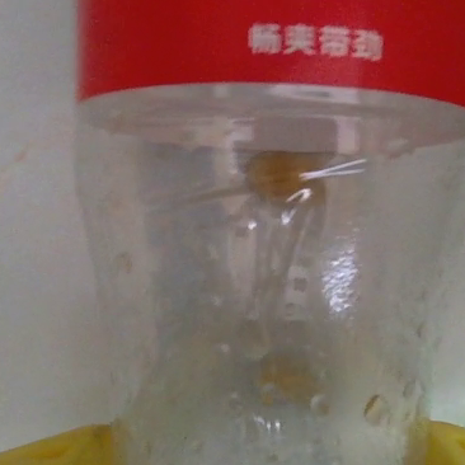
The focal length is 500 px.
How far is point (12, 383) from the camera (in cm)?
11.2
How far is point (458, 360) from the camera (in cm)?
11.9
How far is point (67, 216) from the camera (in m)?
0.11
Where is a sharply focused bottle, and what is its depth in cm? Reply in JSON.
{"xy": [282, 111], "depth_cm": 9.5}
